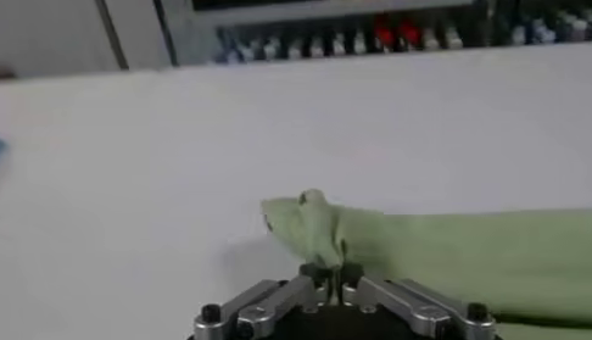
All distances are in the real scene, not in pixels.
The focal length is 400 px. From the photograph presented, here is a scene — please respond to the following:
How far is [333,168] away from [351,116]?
96 millimetres

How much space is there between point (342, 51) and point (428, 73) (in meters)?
0.83

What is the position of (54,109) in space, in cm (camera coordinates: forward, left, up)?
(56.1, 33.4, 8.4)

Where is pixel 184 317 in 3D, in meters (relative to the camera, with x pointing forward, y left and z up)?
(0.255, 0.070, -0.093)

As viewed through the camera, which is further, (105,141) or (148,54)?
(148,54)

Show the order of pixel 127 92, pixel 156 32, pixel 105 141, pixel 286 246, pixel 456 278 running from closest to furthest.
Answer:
pixel 456 278 → pixel 286 246 → pixel 105 141 → pixel 127 92 → pixel 156 32

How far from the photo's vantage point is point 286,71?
0.56 meters

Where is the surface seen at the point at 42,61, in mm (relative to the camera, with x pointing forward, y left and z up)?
(2190, 1370, 584)

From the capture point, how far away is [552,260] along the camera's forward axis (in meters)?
0.25

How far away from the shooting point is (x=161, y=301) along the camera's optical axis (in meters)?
0.27

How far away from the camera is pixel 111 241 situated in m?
0.32

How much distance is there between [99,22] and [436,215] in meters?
2.18

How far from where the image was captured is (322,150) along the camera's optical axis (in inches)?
15.34

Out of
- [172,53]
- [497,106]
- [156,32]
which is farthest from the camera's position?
[156,32]

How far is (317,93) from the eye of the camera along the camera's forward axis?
0.49 metres

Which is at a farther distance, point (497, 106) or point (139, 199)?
point (497, 106)

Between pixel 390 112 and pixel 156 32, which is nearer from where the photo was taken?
pixel 390 112

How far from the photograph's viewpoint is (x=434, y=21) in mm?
1386

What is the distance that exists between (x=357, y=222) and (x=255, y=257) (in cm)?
7.8

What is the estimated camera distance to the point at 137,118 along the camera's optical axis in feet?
1.65

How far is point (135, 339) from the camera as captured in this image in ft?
0.81

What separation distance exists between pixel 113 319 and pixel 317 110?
29.2 cm

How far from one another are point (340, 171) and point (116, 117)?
316 millimetres
